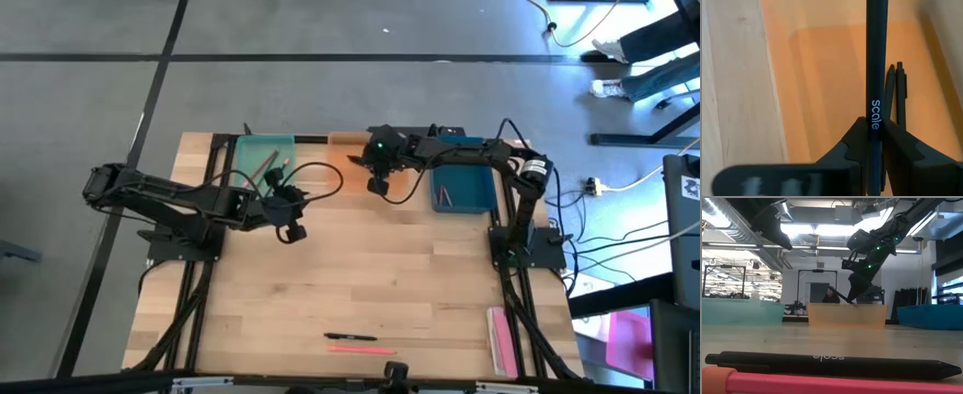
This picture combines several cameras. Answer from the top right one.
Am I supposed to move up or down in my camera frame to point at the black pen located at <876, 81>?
up

